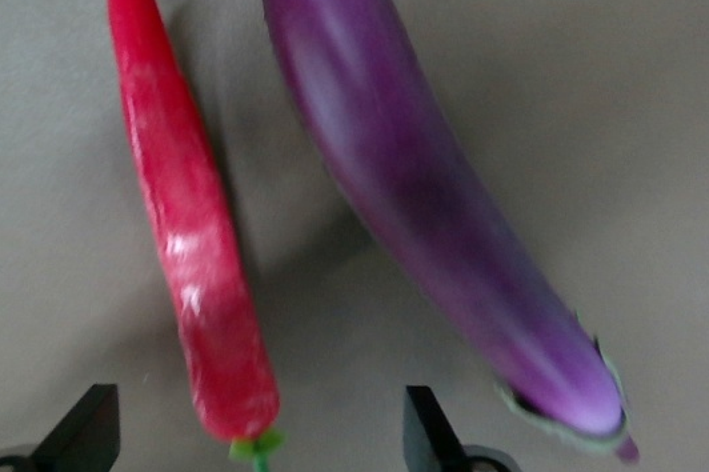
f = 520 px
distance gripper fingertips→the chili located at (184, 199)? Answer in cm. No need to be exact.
The gap is 7 cm.
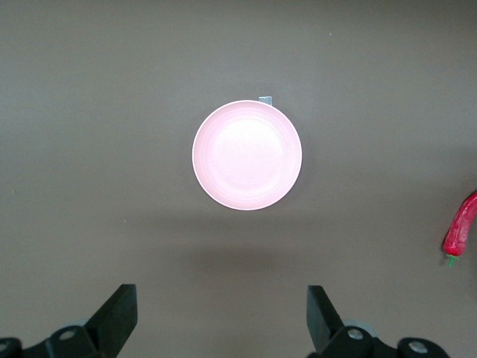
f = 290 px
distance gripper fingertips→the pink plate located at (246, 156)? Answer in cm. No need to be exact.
The gap is 39 cm.
